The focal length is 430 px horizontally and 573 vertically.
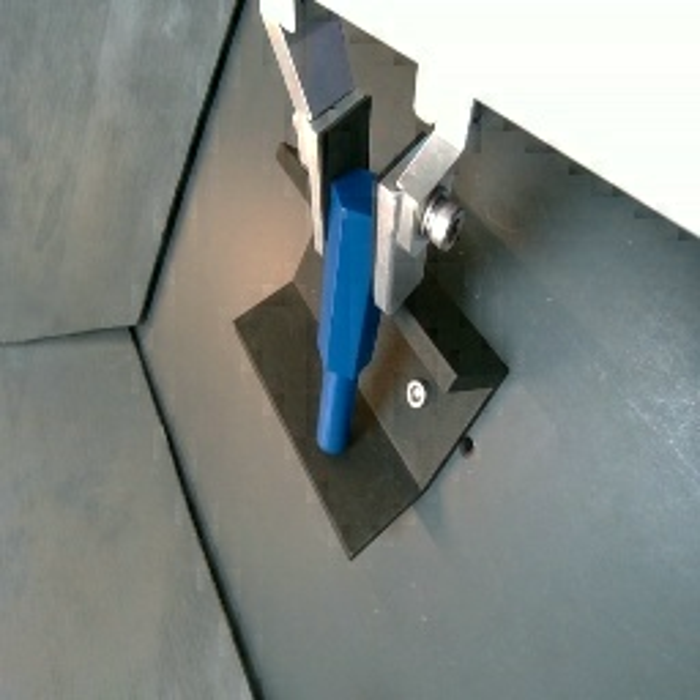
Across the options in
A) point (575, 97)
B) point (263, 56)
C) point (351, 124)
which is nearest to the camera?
point (575, 97)

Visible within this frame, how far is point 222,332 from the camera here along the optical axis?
317 mm

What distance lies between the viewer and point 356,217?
0.133 m

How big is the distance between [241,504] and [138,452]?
0.119m

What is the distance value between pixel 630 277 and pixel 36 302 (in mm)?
466

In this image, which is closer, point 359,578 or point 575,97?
point 575,97

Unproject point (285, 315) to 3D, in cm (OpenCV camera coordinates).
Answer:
(-3.2, -1.4, 24.3)

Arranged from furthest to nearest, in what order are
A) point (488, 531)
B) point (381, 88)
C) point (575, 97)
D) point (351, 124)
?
point (381, 88) > point (488, 531) > point (351, 124) > point (575, 97)

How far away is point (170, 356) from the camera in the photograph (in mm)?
368

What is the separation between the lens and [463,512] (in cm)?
19.0

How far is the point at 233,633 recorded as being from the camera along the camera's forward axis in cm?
30.5

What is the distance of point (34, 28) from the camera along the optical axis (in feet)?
1.031

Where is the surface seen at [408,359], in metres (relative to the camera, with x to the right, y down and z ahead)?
(0.031, 0.004, 0.201)

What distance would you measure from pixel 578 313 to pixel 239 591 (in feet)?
0.841

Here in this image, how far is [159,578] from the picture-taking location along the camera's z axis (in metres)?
0.315

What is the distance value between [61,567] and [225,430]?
0.152 metres

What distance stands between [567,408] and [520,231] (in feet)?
0.185

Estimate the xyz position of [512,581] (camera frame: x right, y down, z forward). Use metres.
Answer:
(0.070, 0.072, 0.175)

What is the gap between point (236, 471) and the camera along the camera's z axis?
0.304 m

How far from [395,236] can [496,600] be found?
131 millimetres

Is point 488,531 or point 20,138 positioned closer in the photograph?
point 488,531

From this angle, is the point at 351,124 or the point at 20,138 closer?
the point at 351,124

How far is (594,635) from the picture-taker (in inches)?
6.12
